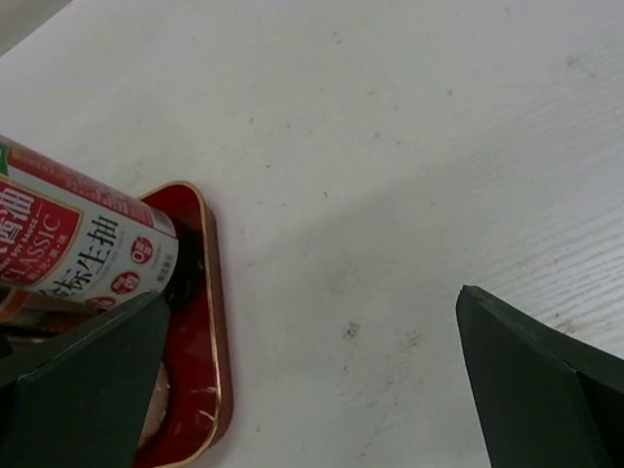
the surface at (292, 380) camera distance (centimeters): 26
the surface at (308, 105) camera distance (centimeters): 32
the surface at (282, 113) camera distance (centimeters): 33
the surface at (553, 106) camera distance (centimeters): 24
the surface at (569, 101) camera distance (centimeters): 24
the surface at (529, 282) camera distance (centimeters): 22
